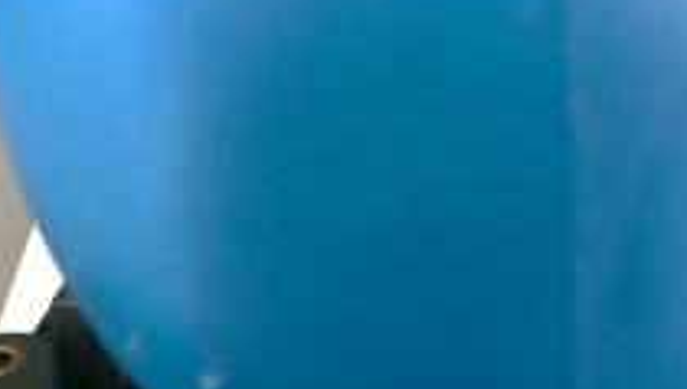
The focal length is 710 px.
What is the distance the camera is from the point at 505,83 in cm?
4.4

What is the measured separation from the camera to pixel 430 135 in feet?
0.15

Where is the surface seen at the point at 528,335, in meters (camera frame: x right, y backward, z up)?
(0.013, -0.050, -0.010)

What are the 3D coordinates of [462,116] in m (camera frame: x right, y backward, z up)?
(0.007, -0.045, 0.005)

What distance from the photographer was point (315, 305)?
0.05 m

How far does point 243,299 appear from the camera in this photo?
1.96 inches

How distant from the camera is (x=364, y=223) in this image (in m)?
0.05

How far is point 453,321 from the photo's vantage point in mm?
50

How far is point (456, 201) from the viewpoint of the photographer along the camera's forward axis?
0.05 metres

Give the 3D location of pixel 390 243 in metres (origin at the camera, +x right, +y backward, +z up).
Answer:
(0.003, -0.048, -0.003)

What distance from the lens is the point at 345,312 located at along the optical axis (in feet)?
0.16

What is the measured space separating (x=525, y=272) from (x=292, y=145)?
0.058 feet

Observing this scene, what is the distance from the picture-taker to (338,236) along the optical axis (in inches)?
1.87

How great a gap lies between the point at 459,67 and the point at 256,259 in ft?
0.06
